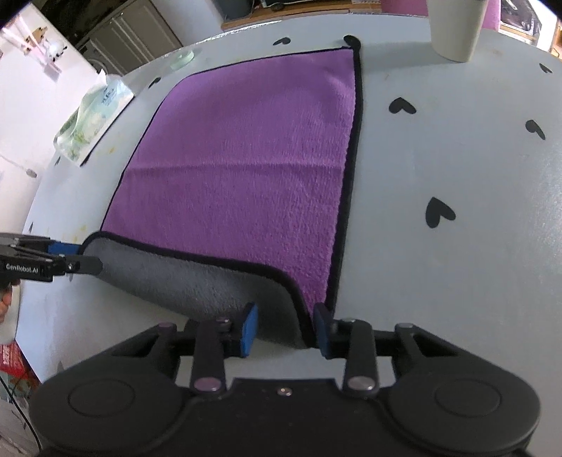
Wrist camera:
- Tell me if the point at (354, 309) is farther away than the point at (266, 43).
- no
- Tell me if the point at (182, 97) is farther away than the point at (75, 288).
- yes
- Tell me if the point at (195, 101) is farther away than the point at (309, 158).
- yes
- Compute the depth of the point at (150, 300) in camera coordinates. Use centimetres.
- 20.7 centimetres
